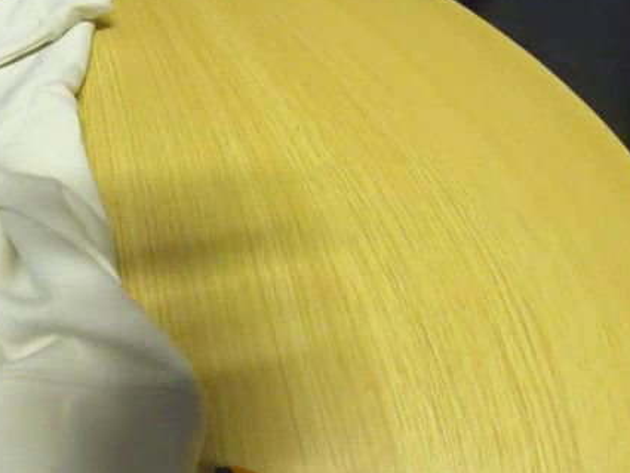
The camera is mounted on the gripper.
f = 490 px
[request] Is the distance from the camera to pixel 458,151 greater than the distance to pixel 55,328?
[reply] yep
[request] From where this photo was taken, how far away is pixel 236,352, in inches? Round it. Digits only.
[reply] 7
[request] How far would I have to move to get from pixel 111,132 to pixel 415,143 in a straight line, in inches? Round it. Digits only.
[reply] 7
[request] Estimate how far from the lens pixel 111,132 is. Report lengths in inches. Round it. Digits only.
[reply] 10
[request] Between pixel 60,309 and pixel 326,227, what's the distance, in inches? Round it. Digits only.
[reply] 5
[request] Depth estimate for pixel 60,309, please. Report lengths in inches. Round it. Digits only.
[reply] 5
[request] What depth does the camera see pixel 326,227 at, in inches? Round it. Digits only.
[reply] 9
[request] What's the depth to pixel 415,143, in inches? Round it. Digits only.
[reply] 11
